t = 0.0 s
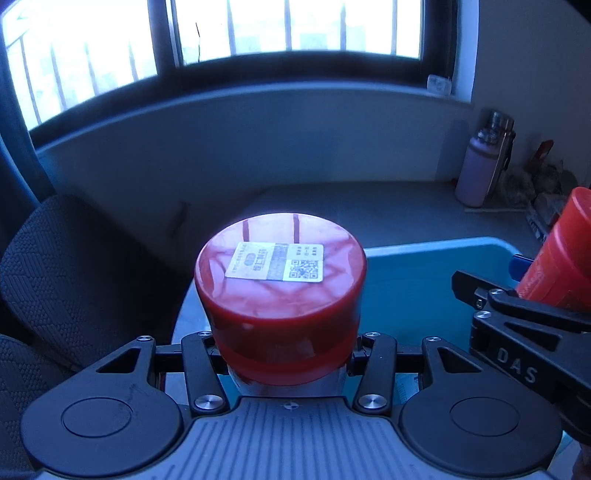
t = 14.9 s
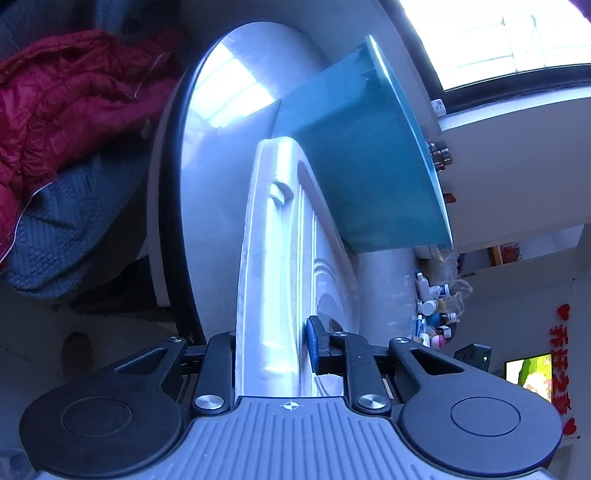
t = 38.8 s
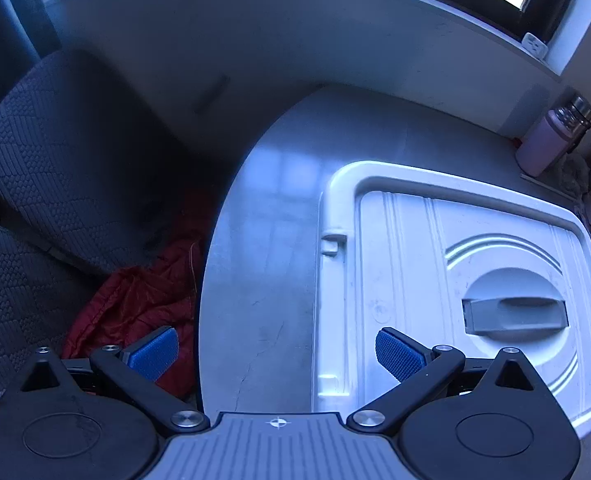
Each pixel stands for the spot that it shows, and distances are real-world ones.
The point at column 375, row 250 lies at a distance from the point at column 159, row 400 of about 0.181m.
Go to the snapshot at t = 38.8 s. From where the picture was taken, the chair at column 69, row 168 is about 0.486m away.
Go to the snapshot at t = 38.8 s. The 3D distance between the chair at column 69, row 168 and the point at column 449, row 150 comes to 0.769m.
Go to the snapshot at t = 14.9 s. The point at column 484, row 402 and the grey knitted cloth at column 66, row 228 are 0.543m apart.
